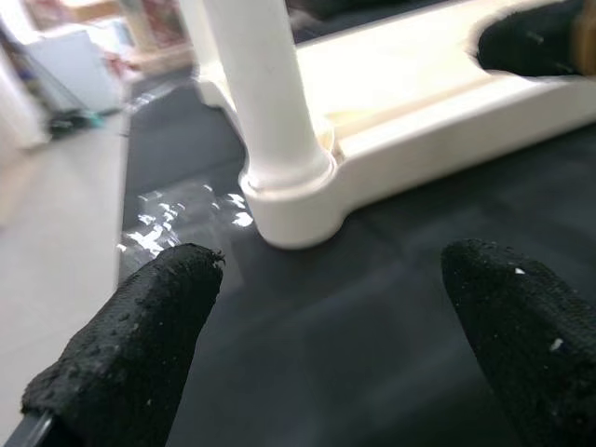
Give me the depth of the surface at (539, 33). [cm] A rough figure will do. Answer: 13 cm.
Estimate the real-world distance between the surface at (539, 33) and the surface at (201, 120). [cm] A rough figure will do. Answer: 37 cm.
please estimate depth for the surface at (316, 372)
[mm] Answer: 142 mm.
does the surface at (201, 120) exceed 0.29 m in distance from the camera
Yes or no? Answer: Yes.
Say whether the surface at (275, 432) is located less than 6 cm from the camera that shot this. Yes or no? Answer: No.
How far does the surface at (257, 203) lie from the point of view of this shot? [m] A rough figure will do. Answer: 0.18 m.
